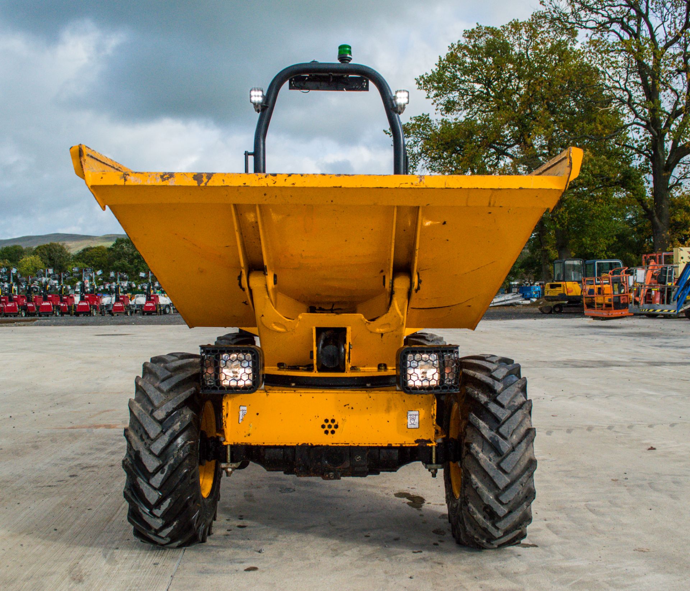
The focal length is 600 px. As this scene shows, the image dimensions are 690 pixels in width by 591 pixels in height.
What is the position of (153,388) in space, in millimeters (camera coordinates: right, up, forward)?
(-950, -464, 2959)

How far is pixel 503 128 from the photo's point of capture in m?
32.5

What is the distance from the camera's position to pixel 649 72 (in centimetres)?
2552

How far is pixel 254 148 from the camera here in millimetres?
3787

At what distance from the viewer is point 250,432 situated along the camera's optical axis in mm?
2949

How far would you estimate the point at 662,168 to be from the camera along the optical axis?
2786cm

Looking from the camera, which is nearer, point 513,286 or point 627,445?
point 627,445

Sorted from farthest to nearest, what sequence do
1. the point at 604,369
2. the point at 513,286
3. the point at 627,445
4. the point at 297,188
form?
the point at 513,286
the point at 604,369
the point at 627,445
the point at 297,188

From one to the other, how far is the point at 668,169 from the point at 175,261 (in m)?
29.9

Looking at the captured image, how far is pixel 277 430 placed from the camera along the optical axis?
294 centimetres

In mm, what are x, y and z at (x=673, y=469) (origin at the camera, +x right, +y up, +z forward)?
(2421, -1285, 4395)

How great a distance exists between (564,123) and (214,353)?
31.1m

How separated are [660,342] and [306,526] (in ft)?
39.3

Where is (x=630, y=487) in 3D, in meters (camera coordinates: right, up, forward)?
(1.93, -1.30, 4.04)

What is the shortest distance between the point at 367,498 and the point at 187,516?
4.53 feet

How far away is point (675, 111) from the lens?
26.6 m

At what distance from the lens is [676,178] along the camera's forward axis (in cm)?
2917

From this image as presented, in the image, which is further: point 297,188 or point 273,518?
point 273,518

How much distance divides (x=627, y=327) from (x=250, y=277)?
17.0m

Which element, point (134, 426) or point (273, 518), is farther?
point (273, 518)

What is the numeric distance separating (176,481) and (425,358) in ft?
4.39

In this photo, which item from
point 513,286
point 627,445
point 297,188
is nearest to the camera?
point 297,188

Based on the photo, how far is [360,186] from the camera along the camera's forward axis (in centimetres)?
263
